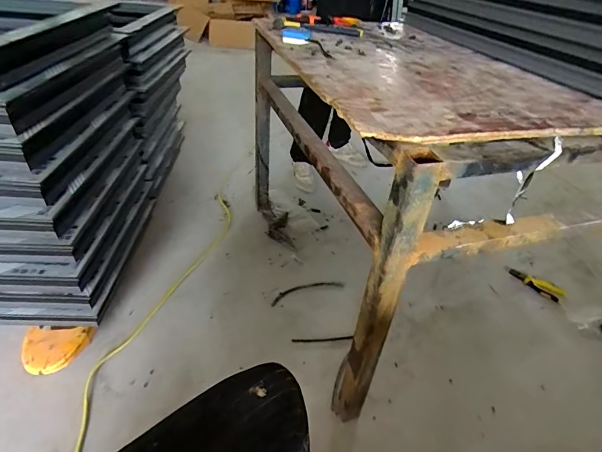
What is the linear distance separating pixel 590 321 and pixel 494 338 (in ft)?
1.138

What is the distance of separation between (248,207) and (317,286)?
1.567 ft

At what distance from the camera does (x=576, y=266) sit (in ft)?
5.075

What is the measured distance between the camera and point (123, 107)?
3.499 feet

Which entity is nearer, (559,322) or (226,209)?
(559,322)

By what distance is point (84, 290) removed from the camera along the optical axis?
88.4 cm

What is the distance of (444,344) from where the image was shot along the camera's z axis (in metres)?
1.167

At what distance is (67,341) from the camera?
3.133 ft

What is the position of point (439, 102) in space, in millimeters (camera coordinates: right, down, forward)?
(246, -219, 672)

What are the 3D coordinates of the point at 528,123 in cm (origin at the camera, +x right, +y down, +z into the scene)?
(36.9, -16.6, 61.4)

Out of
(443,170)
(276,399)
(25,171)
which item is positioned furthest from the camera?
(25,171)

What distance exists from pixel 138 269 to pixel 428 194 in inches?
39.42

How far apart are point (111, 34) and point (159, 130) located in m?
0.426

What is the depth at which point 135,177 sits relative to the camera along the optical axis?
1.172m

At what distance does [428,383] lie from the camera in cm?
106.6

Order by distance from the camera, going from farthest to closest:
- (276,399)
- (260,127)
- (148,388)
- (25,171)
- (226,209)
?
(226,209), (260,127), (148,388), (25,171), (276,399)

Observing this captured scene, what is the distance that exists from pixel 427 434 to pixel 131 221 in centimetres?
102.1

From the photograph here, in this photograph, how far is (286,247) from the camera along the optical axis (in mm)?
1434

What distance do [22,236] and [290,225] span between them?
0.907 m

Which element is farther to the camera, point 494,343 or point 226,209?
point 226,209

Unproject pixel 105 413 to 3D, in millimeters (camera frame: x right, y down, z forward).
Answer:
(-469, 448, 908)

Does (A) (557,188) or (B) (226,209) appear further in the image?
(A) (557,188)

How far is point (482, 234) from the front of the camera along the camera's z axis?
2.236 ft
